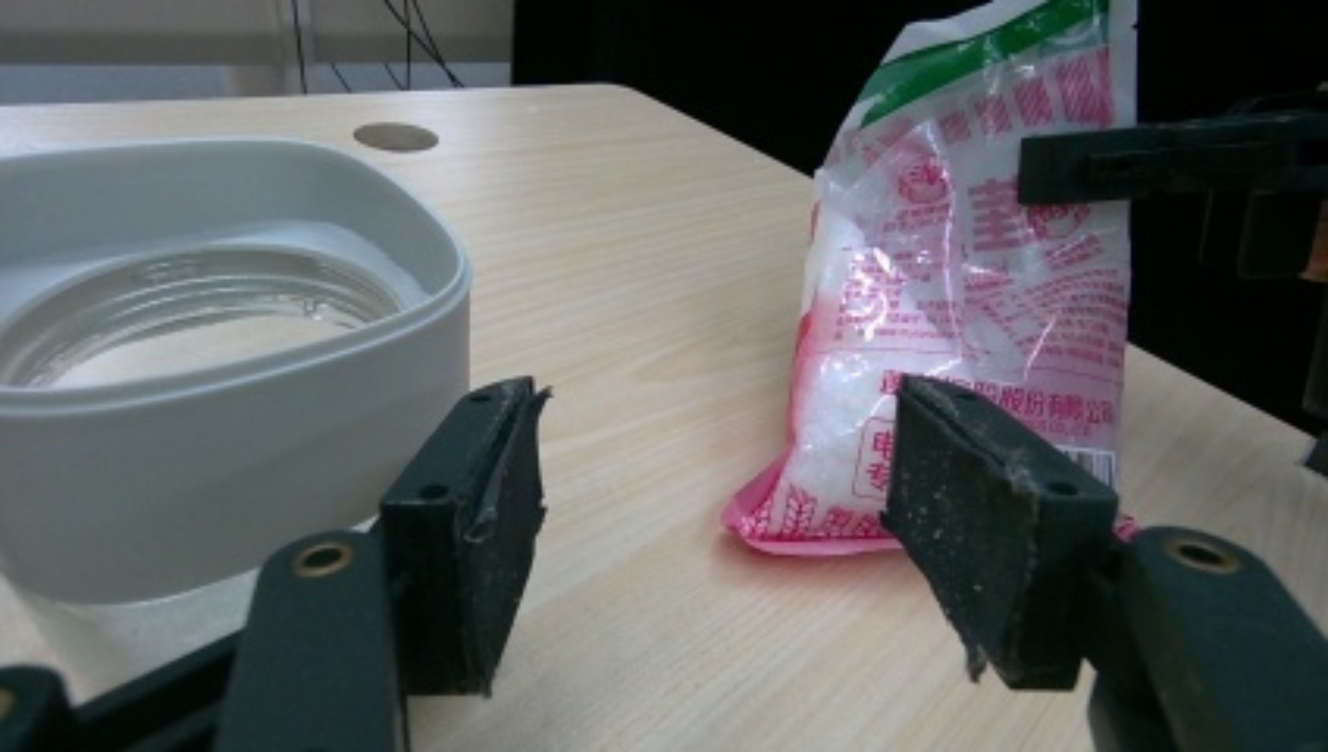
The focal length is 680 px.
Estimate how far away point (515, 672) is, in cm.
16.6
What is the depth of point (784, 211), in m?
0.448
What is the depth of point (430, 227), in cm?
12.4
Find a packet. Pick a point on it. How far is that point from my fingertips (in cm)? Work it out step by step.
Where the fingertips would meet: pixel (721, 421), depth ≈ 11.4 cm
Packet: pixel (966, 289), depth ≈ 23.4 cm
Ahead = object depth - fingertip depth = 23.4 - 11.4 = 12.0 cm
Right of the fingertips ≈ 9.5 cm
Down from the fingertips ≈ -3.7 cm
Distance = √(ahead² + right² + down²) = √(12.0² + 9.5² + (-3.7)²) = 15.7 cm
